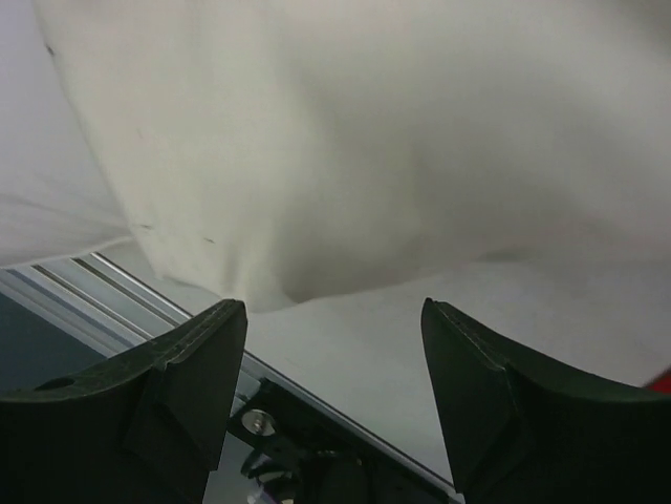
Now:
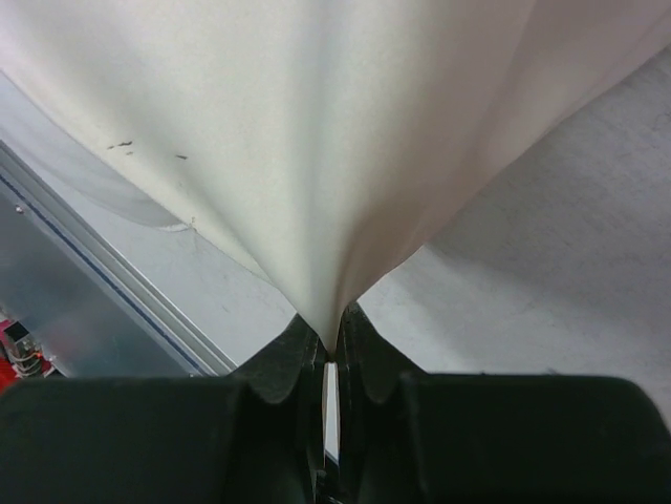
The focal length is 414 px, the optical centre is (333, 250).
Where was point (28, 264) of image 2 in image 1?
out of view
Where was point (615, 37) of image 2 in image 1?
out of view
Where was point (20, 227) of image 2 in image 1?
out of view
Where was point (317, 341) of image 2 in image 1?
on the gripper
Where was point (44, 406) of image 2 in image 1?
on the gripper
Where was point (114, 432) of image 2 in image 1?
on the gripper
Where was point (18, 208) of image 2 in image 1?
out of view
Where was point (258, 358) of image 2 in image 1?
on the gripper
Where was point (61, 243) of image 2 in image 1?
out of view
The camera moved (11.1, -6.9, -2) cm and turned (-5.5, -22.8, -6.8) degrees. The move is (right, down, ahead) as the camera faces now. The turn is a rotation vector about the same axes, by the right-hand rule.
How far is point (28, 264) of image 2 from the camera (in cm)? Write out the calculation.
Match in image 1: out of view, so can't triangulate
Depth ≈ 50.0 cm
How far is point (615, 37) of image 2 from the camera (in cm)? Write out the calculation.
Match in image 1: out of view, so can't triangulate
Depth ≈ 9.9 cm
